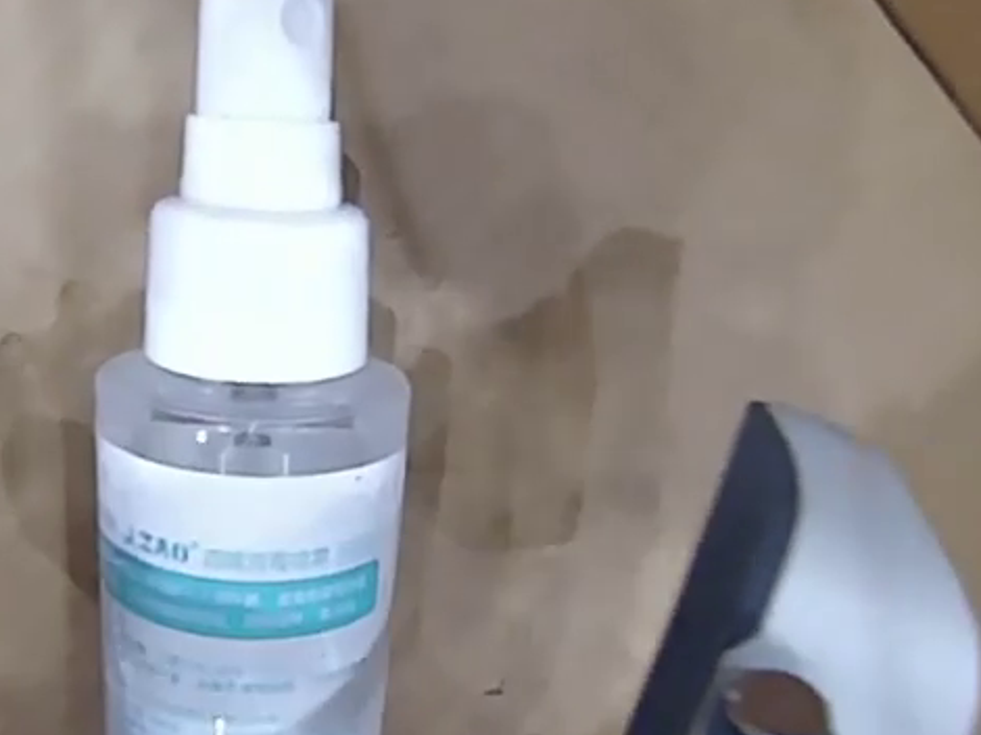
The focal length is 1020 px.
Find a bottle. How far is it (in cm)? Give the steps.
Position in the image: (253, 437)
Opposite edges: (99, 491), (401, 491)
Apparent span = 401 - 99 = 302 px
Actual span ≈ 3.7 cm
Distance = focal length · actual span / apparent span = 1020 · 3.7 / 302 = 12.5 cm
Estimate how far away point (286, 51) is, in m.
0.109
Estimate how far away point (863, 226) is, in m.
0.148
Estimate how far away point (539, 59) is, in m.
0.138
